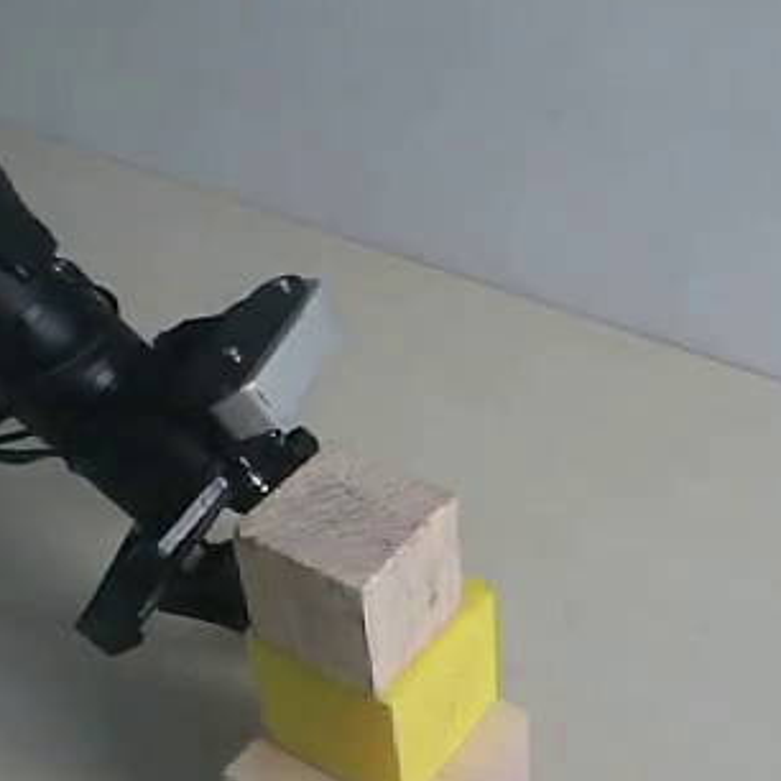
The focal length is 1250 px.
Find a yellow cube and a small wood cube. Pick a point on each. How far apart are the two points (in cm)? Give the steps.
Yellow cube: at (381, 746), depth ~ 41.3 cm
Small wood cube: at (348, 555), depth ~ 37.0 cm
Offset across the image ~ 6.3 cm
Depth offset = 41.3 - 37.0 = 4.3 cm
Distance = sqrt(offset across the image**2 + depth offset**2) = sqrt(6.3**2 + 4.3**2) = 7.6 cm
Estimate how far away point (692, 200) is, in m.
0.71
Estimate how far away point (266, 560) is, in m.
0.38
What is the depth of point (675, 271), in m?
0.75
